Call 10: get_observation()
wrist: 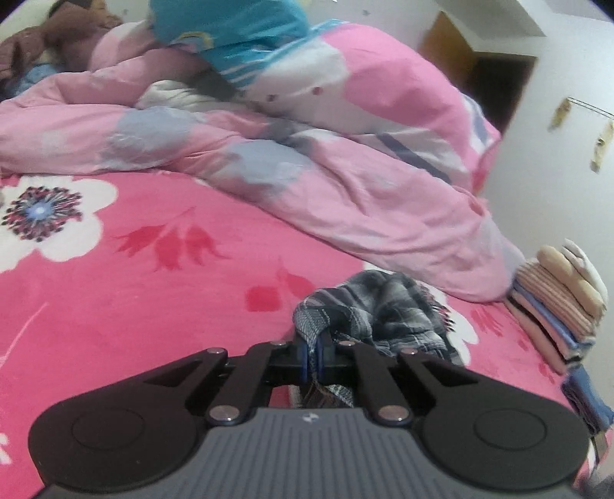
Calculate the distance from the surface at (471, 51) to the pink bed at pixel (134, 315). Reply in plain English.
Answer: The distance from the surface at (471, 51) to the pink bed at pixel (134, 315) is 3156 mm.
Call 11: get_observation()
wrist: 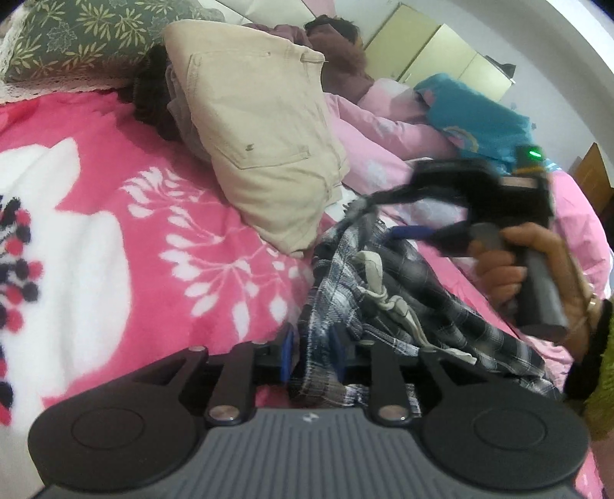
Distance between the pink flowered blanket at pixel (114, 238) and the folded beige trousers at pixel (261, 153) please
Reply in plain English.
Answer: A straight line from the pink flowered blanket at pixel (114, 238) to the folded beige trousers at pixel (261, 153) would be 153 mm long.
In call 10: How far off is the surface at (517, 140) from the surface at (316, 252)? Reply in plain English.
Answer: The vector from the surface at (316, 252) to the surface at (517, 140) has a length of 2067 mm.
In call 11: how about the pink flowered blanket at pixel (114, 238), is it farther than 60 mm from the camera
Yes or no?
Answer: yes
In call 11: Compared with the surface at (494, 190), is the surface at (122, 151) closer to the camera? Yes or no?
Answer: yes
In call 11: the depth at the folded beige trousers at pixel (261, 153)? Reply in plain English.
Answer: The picture puts the folded beige trousers at pixel (261, 153) at a depth of 243 mm.
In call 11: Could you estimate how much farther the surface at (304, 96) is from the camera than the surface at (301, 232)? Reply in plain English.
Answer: The additional distance from the camera to the surface at (304, 96), beyond the surface at (301, 232), is 42 mm.
